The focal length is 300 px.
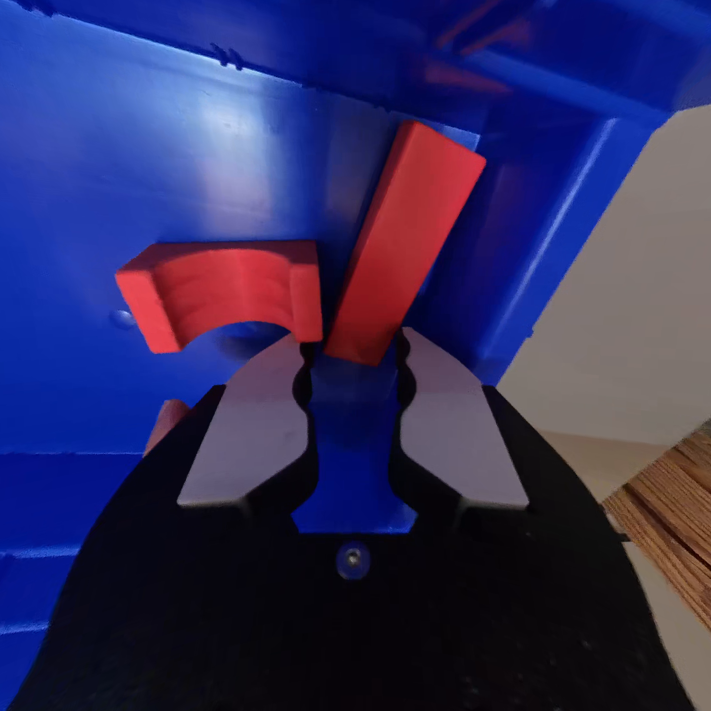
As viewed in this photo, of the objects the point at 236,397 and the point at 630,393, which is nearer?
the point at 236,397

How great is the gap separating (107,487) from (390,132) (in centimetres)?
21.3

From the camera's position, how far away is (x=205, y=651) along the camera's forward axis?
4.0 centimetres

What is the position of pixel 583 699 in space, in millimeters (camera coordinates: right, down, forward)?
(28, 42, 36)

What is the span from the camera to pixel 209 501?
61mm

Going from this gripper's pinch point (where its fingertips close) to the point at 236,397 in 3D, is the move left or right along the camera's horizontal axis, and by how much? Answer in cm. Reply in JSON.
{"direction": "left", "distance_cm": 3.4}

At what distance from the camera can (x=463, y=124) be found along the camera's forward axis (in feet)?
0.328

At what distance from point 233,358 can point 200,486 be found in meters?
0.092

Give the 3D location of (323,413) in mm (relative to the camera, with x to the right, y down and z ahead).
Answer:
(-19, 35, 179)

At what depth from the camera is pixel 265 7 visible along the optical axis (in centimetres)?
5.6

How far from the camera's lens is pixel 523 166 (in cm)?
8.9

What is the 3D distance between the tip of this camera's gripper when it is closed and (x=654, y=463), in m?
0.689

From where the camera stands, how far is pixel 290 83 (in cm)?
9.2

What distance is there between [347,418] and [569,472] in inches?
5.11

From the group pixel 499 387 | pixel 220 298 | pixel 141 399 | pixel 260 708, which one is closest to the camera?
pixel 260 708

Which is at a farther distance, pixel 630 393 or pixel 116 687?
pixel 630 393

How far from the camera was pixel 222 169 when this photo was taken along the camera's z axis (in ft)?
0.335

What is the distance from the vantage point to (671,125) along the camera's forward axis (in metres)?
0.115

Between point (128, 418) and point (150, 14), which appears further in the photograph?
point (128, 418)

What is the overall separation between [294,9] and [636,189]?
0.151m

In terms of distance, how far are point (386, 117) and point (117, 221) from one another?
101mm

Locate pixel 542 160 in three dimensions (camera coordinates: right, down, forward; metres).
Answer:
(0.052, -0.054, 0.083)

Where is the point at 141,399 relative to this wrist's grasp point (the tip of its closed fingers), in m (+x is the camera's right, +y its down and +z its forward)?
(-0.110, 0.033, 0.010)

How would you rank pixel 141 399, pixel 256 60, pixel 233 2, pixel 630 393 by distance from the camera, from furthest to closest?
1. pixel 630 393
2. pixel 141 399
3. pixel 256 60
4. pixel 233 2

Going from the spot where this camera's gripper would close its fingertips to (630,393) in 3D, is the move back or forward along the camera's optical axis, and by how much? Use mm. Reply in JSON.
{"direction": "forward", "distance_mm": 68}

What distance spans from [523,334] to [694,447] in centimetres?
72.0

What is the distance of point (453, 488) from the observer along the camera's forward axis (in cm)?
6.4
